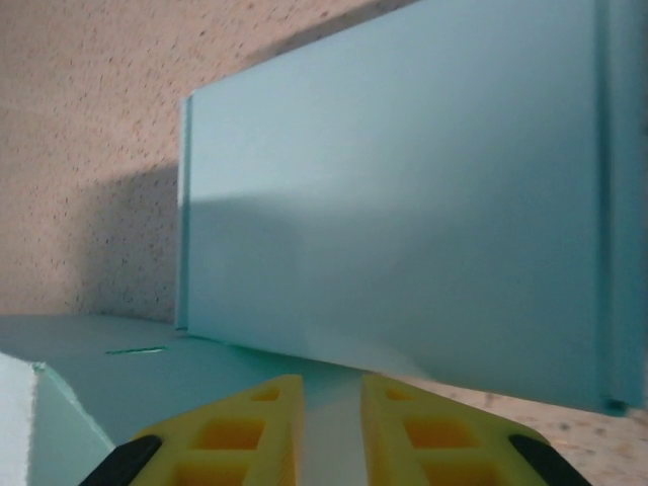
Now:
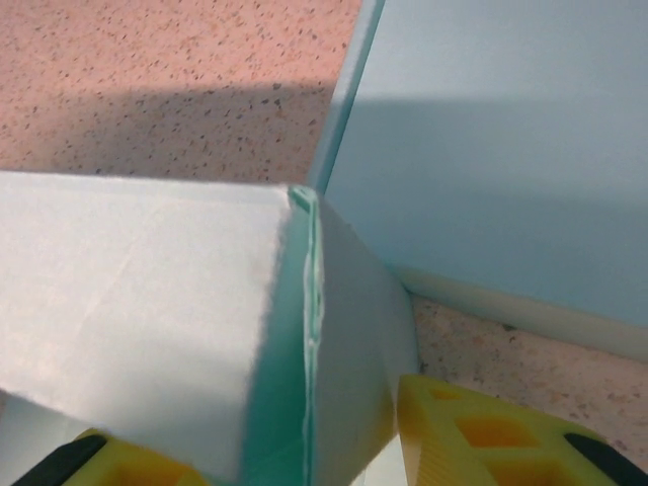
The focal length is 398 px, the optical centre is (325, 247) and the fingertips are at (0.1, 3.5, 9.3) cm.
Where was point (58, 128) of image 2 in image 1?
[80, 212]
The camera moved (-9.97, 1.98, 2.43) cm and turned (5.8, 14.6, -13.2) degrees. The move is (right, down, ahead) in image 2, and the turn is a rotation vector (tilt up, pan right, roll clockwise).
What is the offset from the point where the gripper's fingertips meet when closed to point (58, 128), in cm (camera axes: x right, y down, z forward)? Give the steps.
Match in image 1: (80, 212)
Lens distortion: small
Corrected for the turn = (80, 212) rotated by (-5.8, -14.6, 13.2) degrees = (-70, 169)
Parallax in x = -70 - 58 = -128 px
Pixels from centre = -70 - 325 = -395 px
Depth = (focal length * move right - pixels from centre * move ahead) / parallax = (398 * (-9.97) - (-395) * 2.43) / (-128) = (-3968.06 - (-959.85)) / (-128) = -3008.21 / (-128) = 23.5 cm
Right of the camera: about -16.0 cm
Down from the camera: about -7.1 cm
From the fingertips = (right, down, depth) - fingertips = (-16.0, -7.1, 23.5) - (0.1, 3.5, 9.3) = (-16.1, -10.6, 14.2) cm
Between the fingers? no
